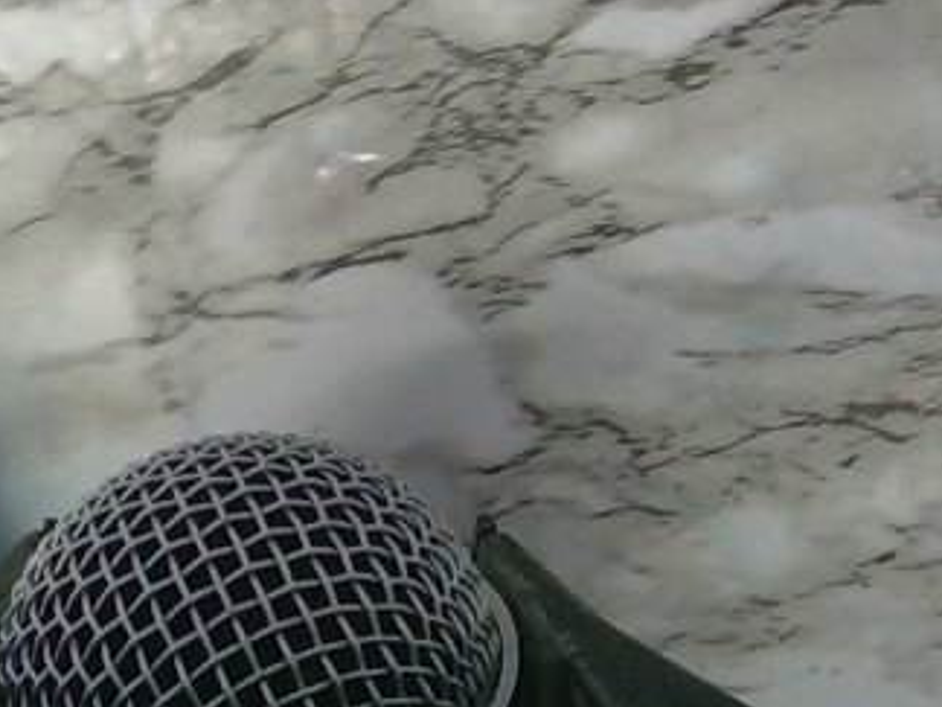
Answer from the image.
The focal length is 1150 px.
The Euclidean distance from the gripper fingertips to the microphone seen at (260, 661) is 0.048 m.
